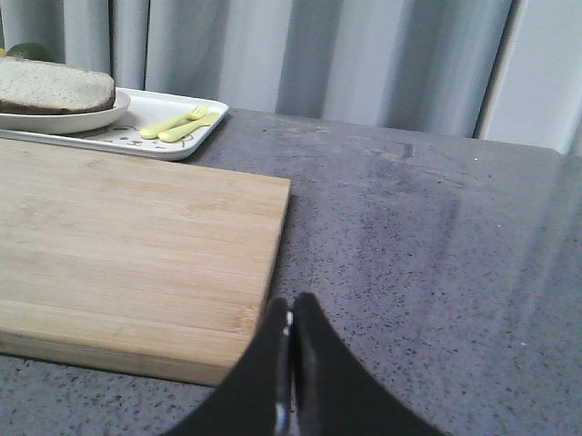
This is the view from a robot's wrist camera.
1. how far is the spot at pixel [564, 267] from the spot at pixel [169, 127] in real life
a. 62.2 in
b. 17.2 in
c. 32.7 in
b. 17.2 in
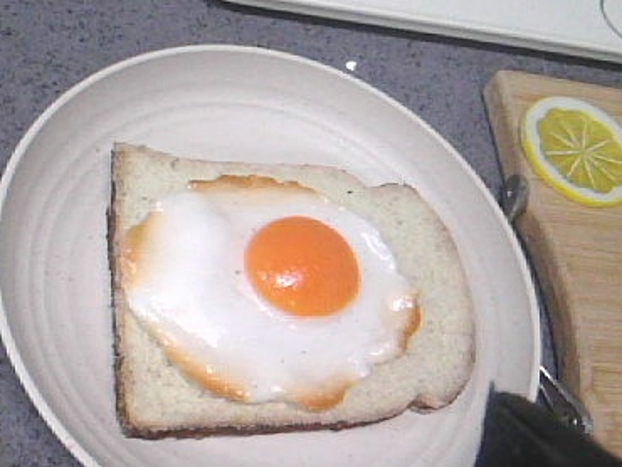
2. how far is the spot at pixel [484, 160] from the spot at pixel [291, 368] in real life
a. 6.5 in
b. 1.0 in
c. 3.5 in
d. 1.8 in
a. 6.5 in
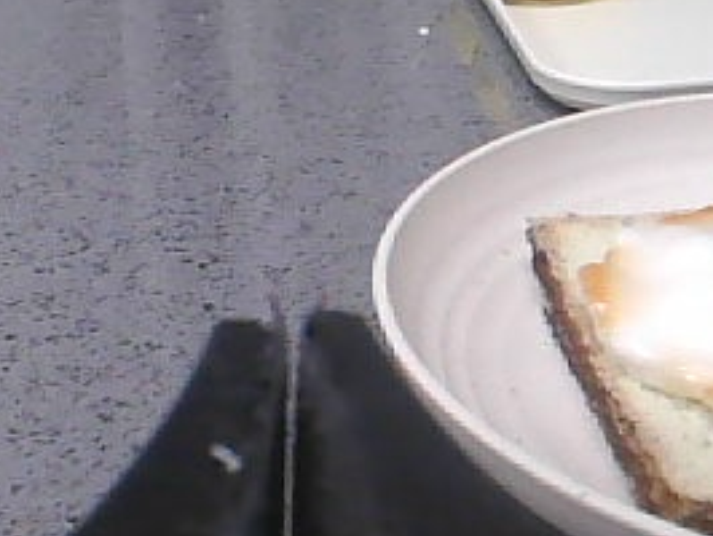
3. how far is the spot at pixel [339, 215] from the spot at pixel [17, 438] in real life
a. 9.6 in
b. 38.8 in
c. 4.8 in
d. 19.4 in
c. 4.8 in
